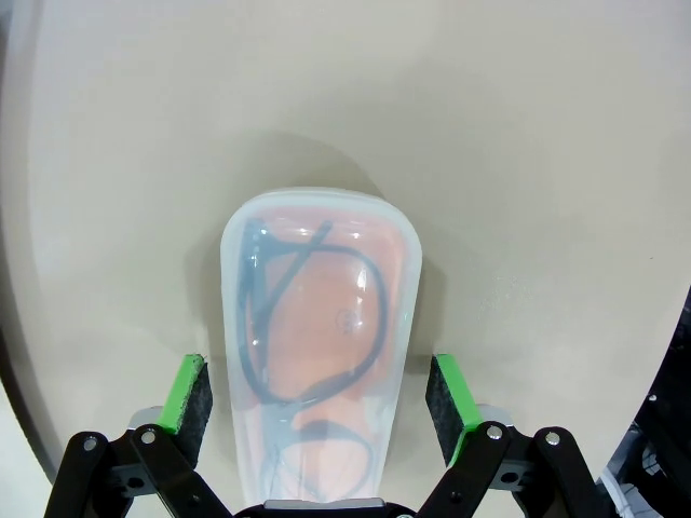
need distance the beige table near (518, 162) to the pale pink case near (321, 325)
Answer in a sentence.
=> The beige table near (518, 162) and the pale pink case near (321, 325) sit about 92 mm from each other.
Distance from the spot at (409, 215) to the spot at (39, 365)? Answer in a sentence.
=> Between the spot at (39, 365) and the spot at (409, 215), the distance is 201 mm.
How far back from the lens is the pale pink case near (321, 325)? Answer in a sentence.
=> The pale pink case near (321, 325) appears at a camera distance of 136 mm.
